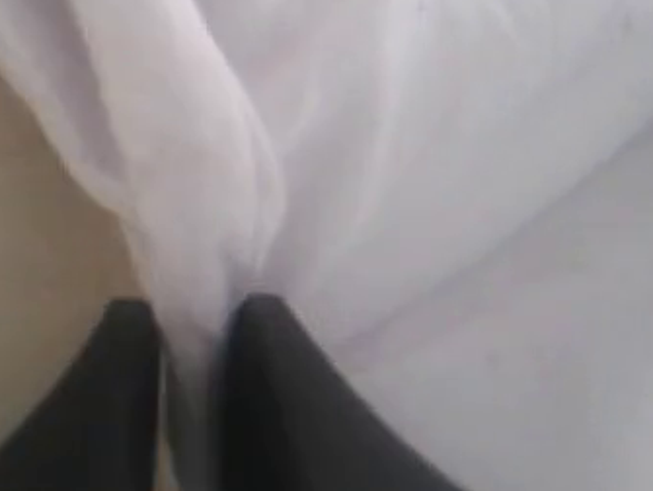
the surface at (65, 53) z distance from camera ... 0.13 meters.
the surface at (410, 456) z distance from camera ... 0.08 meters.
the surface at (260, 377) z distance from camera ... 0.10 meters.
the surface at (451, 256) z distance from camera ... 0.18 meters.
the surface at (437, 78) z distance from camera ... 0.17 meters.
the surface at (149, 373) z distance from camera ... 0.10 meters.
the surface at (351, 49) depth estimate ... 0.16 meters.
Euclidean the surface at (260, 377)–the surface at (351, 49) ... 0.08 meters.
